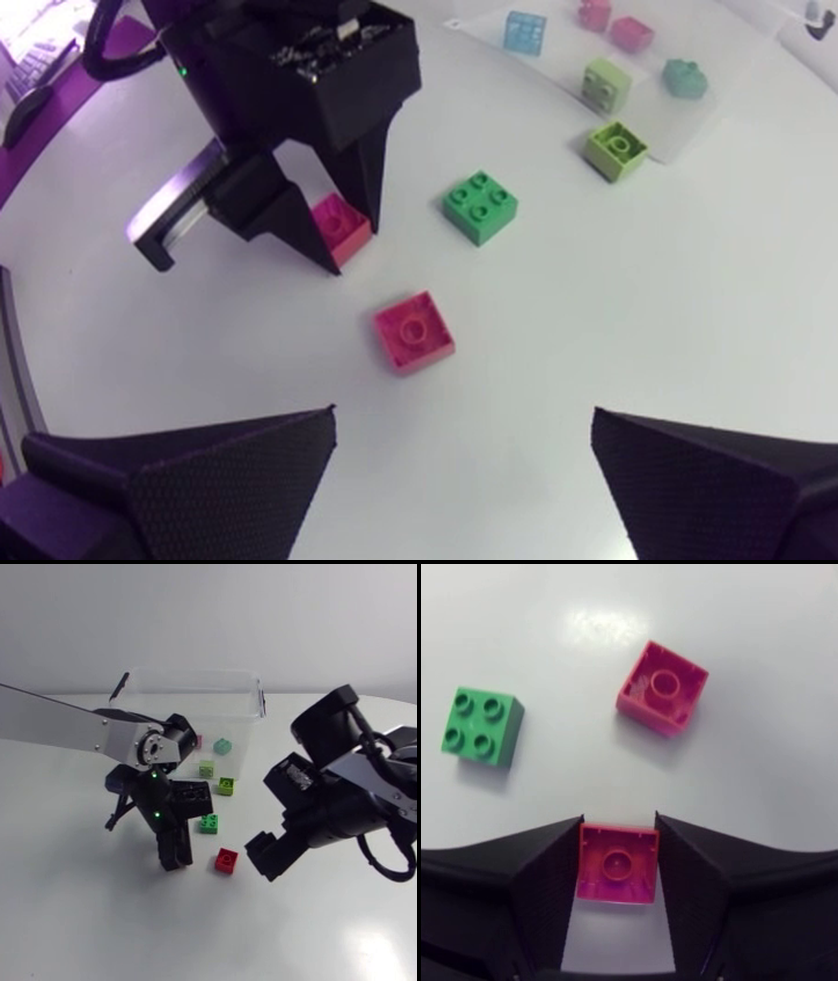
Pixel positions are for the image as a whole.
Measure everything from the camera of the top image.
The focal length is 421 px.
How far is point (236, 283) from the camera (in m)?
0.24
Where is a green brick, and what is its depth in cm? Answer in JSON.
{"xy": [480, 203], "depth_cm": 23.5}
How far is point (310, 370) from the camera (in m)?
0.22
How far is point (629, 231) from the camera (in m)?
0.25
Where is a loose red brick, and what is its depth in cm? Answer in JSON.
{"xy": [412, 332], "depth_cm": 21.3}
